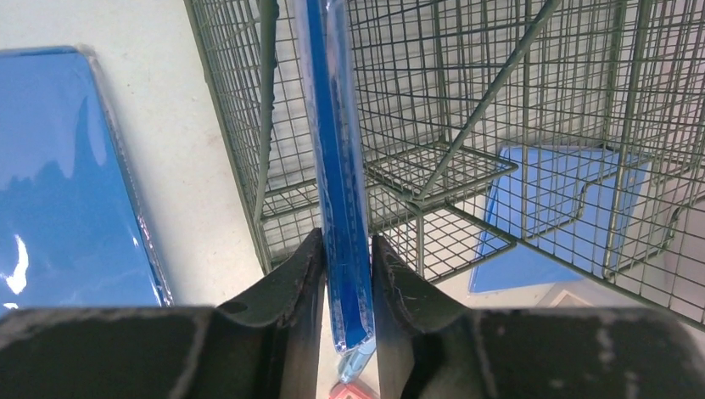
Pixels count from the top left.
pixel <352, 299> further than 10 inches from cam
nope
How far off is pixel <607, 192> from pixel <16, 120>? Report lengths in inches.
21.1
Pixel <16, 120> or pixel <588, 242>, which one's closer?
pixel <16, 120>
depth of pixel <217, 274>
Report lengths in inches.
10.7
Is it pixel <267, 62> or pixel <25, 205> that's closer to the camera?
pixel <267, 62>
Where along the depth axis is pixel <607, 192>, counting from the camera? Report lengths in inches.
16.8
